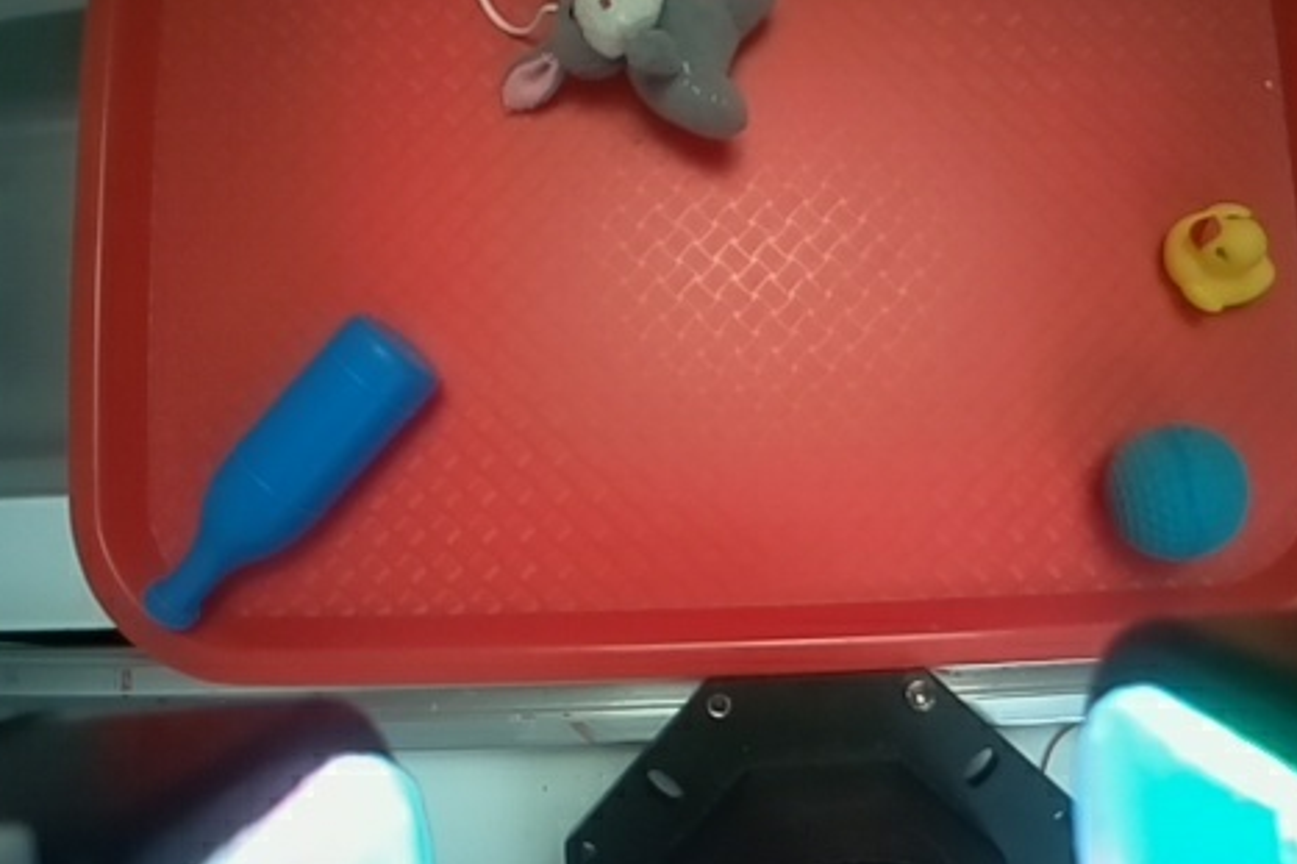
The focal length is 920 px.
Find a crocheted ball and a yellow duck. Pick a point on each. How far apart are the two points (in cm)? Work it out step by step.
Crocheted ball: pixel (1178, 493), depth ≈ 25.7 cm
Yellow duck: pixel (1217, 254), depth ≈ 27.7 cm
Offset in the image plane ≈ 7.5 cm
Depth offset = 27.7 − 25.7 = 2.0 cm
Distance = √(offset in the image plane² + depth offset²) = √(7.5² + 2.0²) = 7.8 cm
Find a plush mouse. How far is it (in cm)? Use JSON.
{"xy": [637, 26], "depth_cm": 24.9}
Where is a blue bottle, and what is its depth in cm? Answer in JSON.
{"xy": [290, 470], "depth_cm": 25.4}
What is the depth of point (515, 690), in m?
0.28
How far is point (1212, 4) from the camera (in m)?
0.29
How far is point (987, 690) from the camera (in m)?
0.28
